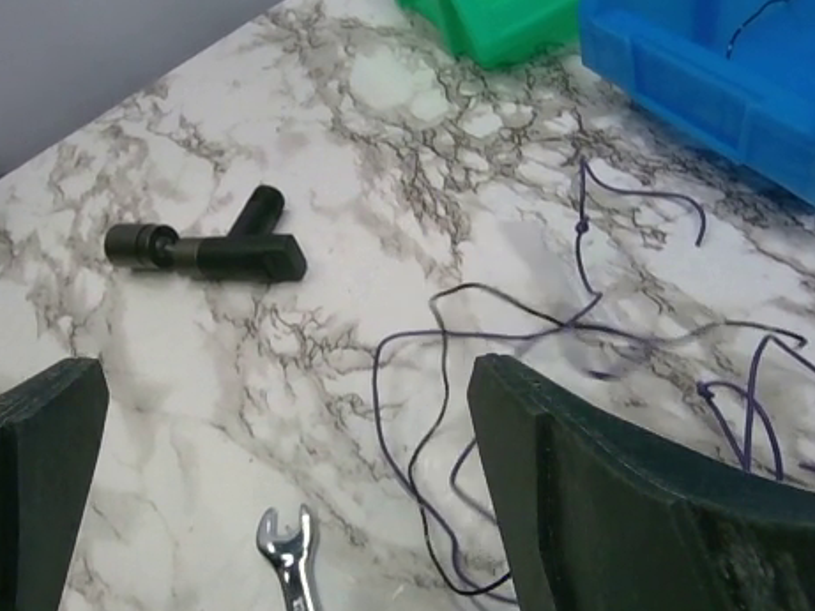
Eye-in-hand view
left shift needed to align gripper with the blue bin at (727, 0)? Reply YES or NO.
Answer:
NO
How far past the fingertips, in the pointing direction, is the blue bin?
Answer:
Close to 25.4cm.
